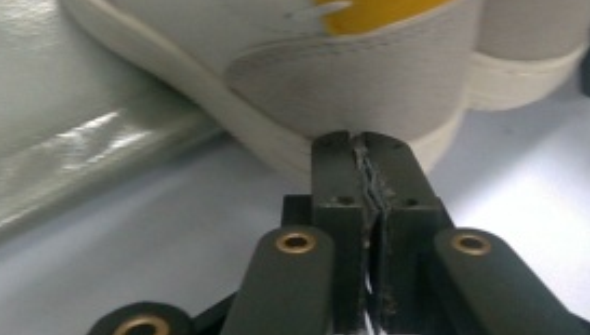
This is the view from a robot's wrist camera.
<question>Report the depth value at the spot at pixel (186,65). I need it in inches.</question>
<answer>Maybe 5.1 in.</answer>
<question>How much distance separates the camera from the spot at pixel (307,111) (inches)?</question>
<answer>I'd estimate 4.1 in.</answer>
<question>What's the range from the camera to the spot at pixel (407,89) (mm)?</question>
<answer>Maybe 100 mm.</answer>
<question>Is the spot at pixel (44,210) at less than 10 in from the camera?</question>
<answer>yes</answer>
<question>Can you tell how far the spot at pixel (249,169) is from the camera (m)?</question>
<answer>About 0.148 m.</answer>
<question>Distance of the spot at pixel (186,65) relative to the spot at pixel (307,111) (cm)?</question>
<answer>Around 4.3 cm, point to point.</answer>
